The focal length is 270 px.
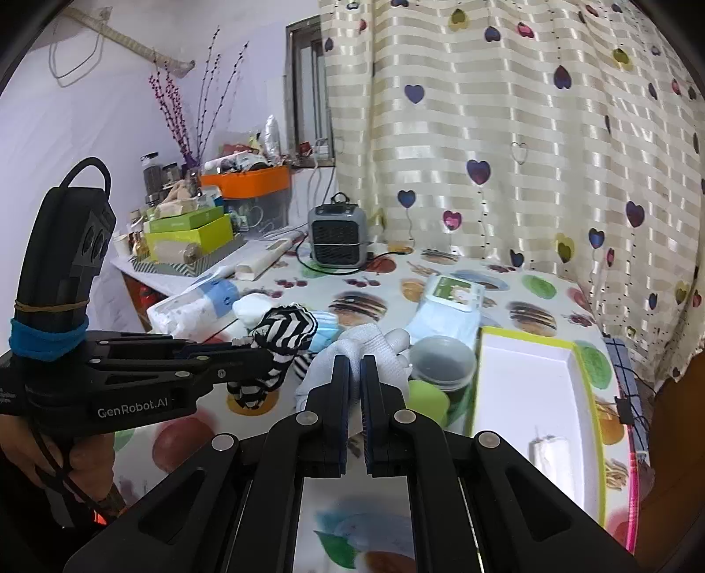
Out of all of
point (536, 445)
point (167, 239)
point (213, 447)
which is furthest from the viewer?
point (167, 239)

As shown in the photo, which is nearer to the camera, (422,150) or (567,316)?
(567,316)

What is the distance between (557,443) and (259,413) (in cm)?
31.2

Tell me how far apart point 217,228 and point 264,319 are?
60.2 centimetres

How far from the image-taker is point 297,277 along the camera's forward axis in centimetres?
54.5

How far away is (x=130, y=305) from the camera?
3.031 ft

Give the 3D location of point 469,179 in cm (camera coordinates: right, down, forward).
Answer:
(29.2, -28.5, 57.9)

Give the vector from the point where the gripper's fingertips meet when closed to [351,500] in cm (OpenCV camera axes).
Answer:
(0.0, 13.7, 5.4)

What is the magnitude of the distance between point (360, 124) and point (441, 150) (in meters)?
0.202

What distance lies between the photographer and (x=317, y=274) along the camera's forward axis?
552 millimetres

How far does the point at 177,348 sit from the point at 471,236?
660 millimetres

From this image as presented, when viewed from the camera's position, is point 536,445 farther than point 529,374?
No

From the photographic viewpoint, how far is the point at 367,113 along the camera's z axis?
54.5 cm

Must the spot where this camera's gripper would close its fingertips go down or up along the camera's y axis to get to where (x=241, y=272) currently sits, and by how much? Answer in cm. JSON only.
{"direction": "up", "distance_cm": 8.4}

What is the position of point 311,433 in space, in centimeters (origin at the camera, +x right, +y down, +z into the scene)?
(-1.1, 4.1, 7.2)

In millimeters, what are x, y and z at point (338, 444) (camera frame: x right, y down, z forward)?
(-3, 43, 70)

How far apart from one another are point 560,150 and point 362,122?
478mm

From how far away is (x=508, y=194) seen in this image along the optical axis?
52.7 centimetres

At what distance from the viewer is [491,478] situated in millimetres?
49

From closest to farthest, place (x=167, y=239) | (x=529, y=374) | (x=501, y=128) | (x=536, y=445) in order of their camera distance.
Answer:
(x=536, y=445) → (x=529, y=374) → (x=501, y=128) → (x=167, y=239)

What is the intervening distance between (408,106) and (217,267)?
0.610 meters

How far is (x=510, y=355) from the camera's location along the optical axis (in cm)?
31.7

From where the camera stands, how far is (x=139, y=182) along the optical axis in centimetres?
80.0

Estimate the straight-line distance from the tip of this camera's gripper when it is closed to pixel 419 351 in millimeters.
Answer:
152

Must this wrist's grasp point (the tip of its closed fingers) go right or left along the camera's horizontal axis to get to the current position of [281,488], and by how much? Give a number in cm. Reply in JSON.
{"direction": "left", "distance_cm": 1.7}

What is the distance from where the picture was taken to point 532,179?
0.473m

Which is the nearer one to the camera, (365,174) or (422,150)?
(422,150)
